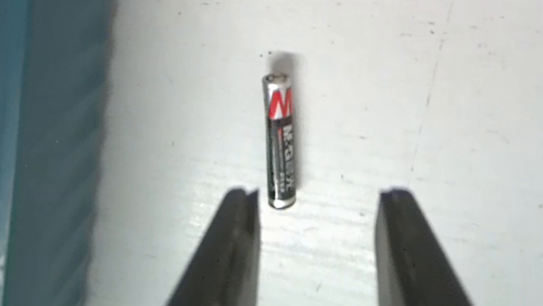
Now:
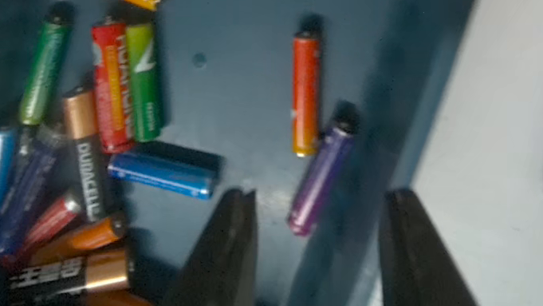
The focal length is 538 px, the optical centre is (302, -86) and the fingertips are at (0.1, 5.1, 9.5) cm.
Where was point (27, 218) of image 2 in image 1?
out of view
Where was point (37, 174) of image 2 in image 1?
out of view
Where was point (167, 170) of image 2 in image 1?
out of view
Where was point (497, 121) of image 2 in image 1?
[217, 138]
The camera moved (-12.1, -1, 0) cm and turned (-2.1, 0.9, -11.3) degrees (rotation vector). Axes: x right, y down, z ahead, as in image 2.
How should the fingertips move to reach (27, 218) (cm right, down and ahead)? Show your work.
Same point in image 1: out of view, so can't triangulate
Estimated depth ≈ 21.8 cm
Right of the camera ≈ -11.2 cm
Down from the camera ≈ 11.5 cm
Offset = (right, down, depth) - fingertips = (-11.2, 11.5, 21.8) - (0.1, 5.1, 9.5) = (-11.3, 6.4, 12.3) cm
Is that point where the fingertips would close? no
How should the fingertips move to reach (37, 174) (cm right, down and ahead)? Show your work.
Same point in image 1: out of view, so can't triangulate
Estimated depth ≈ 21.7 cm
Right of the camera ≈ -10.7 cm
Down from the camera ≈ 9.8 cm
Offset = (right, down, depth) - fingertips = (-10.7, 9.8, 21.7) - (0.1, 5.1, 9.5) = (-10.8, 4.7, 12.2) cm
Is that point where the fingertips would close? no
